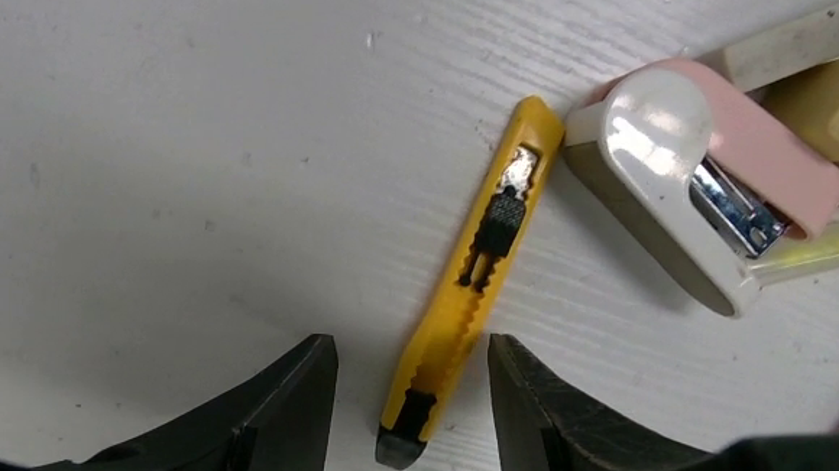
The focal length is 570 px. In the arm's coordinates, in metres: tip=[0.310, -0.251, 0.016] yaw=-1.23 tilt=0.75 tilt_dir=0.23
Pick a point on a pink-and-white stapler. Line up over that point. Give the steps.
Pink-and-white stapler: pixel (718, 189)
Going straight down, the gripper lands at: (409, 343)
Error right in the image ~ 0.072 m
Error up in the image ~ 0.040 m
Image right, in the arm's axes = (cos(yaw), sin(yaw)) = (cos(-1.23), sin(-1.23)) = (0.334, -0.942)
Image up, in the arm's axes = (-sin(yaw), cos(yaw)) = (0.942, 0.334)
Move = error right * image right + error up * image up = 0.072 * (0.334, -0.942) + 0.040 * (0.942, 0.334) = (0.062, -0.054) m
New position = tip + move = (0.310, -0.251) + (0.062, -0.054) = (0.372, -0.305) m
Distance to move = sqrt(0.062**2 + (-0.054)**2) = 0.082 m
Lined up already (within 0.02 m)? 0.082 >= 0.02, so no
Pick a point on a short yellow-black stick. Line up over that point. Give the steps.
Short yellow-black stick: pixel (472, 278)
Going straight down, the gripper lands at: (409, 343)
Error right in the image ~ 0.017 m
Error up in the image ~ 0.017 m
Image right, in the arm's axes = (cos(yaw), sin(yaw)) = (cos(-1.23), sin(-1.23)) = (0.334, -0.942)
Image up, in the arm's axes = (-sin(yaw), cos(yaw)) = (0.942, 0.334)
Move = error right * image right + error up * image up = 0.017 * (0.334, -0.942) + 0.017 * (0.942, 0.334) = (0.022, -0.010) m
New position = tip + move = (0.310, -0.251) + (0.022, -0.010) = (0.332, -0.261) m
Distance to move = sqrt(0.022**2 + (-0.010)**2) = 0.024 m
Lined up already (within 0.02 m)? 0.024 >= 0.02, so no
